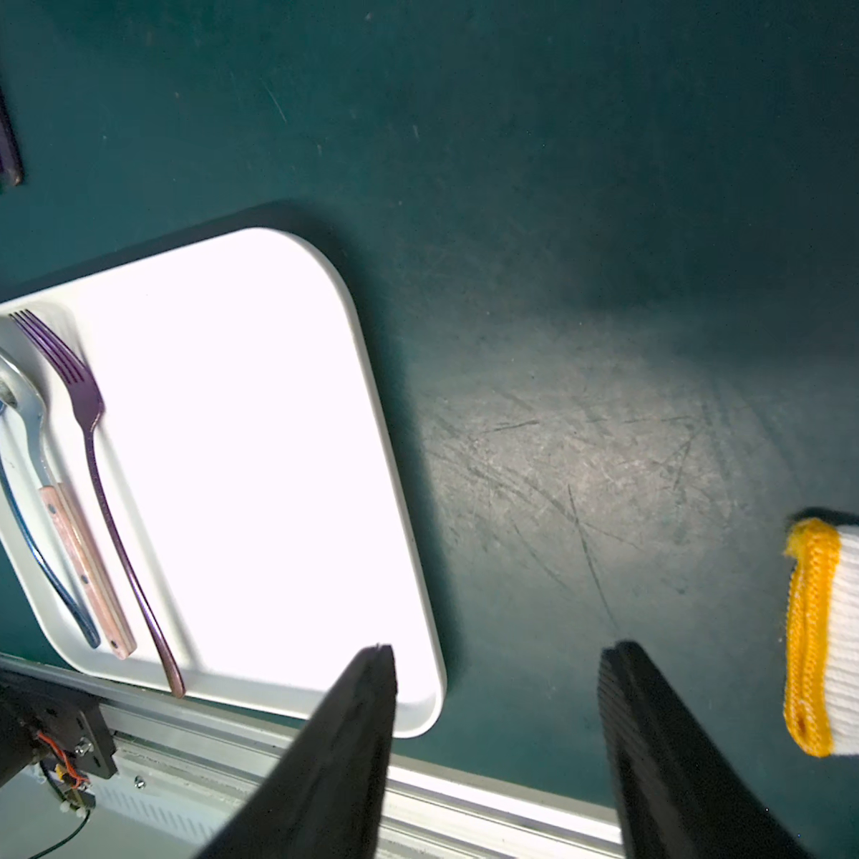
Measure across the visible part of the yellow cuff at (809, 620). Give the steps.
Actual span ≈ 7.8 cm
Opposite edges: (805, 752), (813, 518)
Span in the image = √((813 - 805)² + (752 - 518)²) = 234 px
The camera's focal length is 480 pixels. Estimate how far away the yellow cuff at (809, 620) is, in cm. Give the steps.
Distance = focal length · actual span / span in the image = 480 · 7.8 / 234 = 16.0 cm
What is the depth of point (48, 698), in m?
0.360
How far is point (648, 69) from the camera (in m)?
0.134
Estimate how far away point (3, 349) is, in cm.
25.2
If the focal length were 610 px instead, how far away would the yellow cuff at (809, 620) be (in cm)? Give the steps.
Distance = focal length · actual span / span in the image = 610 · 7.8 / 234 = 20.3 cm
